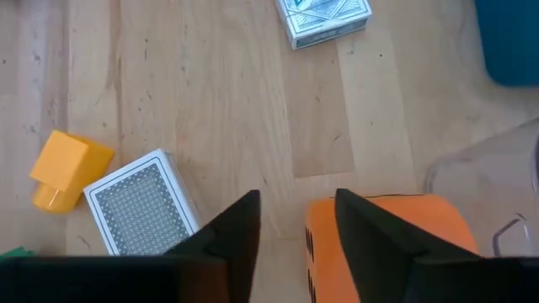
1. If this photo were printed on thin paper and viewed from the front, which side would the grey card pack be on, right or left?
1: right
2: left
2
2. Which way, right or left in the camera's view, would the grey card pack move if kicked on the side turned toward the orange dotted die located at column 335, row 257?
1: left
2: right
1
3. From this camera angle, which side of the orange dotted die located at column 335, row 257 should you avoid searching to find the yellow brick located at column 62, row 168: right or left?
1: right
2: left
1
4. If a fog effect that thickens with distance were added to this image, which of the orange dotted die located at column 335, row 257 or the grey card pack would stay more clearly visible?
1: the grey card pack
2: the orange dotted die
2
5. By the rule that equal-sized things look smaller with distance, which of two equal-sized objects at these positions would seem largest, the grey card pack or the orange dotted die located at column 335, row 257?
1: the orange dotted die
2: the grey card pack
1
